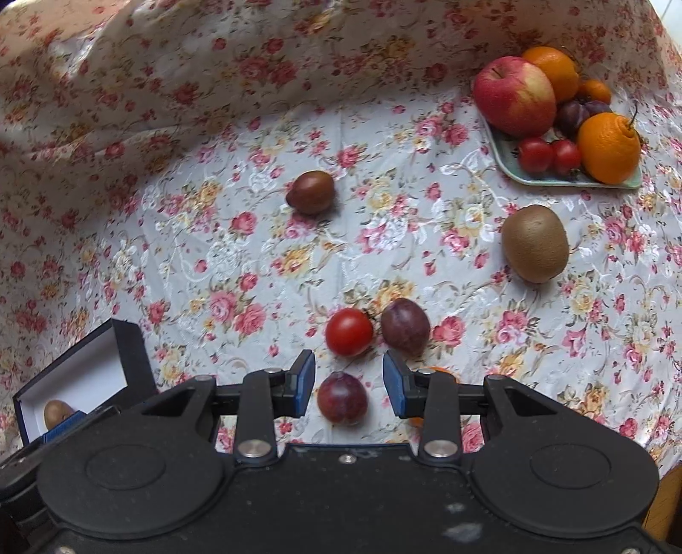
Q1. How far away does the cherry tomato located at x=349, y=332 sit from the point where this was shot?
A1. The cherry tomato located at x=349, y=332 sits about 0.205 metres away.

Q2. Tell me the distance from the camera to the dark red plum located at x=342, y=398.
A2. The camera is 0.192 metres from the dark red plum located at x=342, y=398.

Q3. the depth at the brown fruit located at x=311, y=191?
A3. Roughly 0.234 metres from the viewpoint.

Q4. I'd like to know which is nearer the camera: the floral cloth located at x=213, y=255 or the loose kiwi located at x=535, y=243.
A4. The closer one is the loose kiwi.

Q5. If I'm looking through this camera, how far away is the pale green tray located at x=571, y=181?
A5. Approximately 0.220 metres.

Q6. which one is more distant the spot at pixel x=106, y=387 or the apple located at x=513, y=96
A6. The spot at pixel x=106, y=387 is further.

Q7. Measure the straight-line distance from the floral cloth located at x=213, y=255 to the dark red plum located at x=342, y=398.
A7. About 0.166 metres apart.

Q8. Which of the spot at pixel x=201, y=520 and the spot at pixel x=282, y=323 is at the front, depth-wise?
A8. The spot at pixel x=201, y=520 sits closer.

